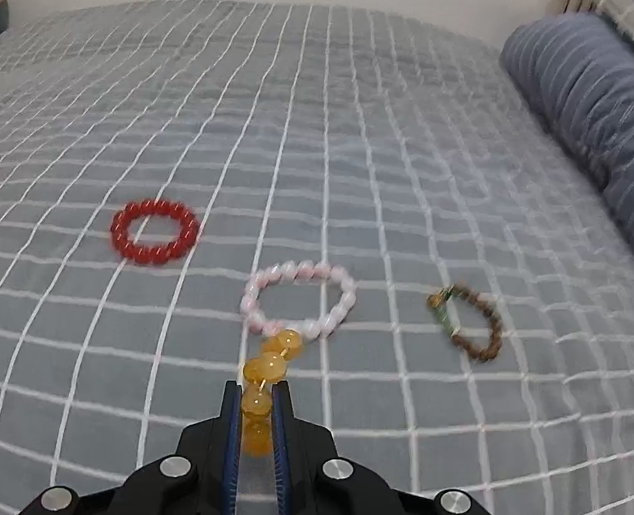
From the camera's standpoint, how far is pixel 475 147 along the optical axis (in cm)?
51.6

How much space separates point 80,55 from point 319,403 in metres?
0.864

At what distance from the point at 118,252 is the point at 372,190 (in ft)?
0.794

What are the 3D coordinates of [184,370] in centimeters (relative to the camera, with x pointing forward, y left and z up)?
(20.1, 7.5, -6.4)

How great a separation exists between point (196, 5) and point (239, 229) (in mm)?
852

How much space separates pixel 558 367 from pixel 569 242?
0.668 ft

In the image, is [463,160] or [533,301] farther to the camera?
[463,160]

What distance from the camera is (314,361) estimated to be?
22.3 cm

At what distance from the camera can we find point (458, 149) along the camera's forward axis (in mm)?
494

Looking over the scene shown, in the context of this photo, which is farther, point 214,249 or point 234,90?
point 234,90

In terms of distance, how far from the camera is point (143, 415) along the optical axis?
0.579 ft

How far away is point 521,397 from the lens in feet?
0.738

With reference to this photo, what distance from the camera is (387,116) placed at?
530 mm

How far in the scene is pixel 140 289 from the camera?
9.45 inches

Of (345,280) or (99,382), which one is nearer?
(99,382)

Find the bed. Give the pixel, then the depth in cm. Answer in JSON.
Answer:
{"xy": [312, 112], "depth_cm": 49.8}

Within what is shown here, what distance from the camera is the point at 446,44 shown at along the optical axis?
81.7cm

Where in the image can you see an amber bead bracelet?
[269,374]

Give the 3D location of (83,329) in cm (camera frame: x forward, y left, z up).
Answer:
(20.7, 14.8, -4.4)
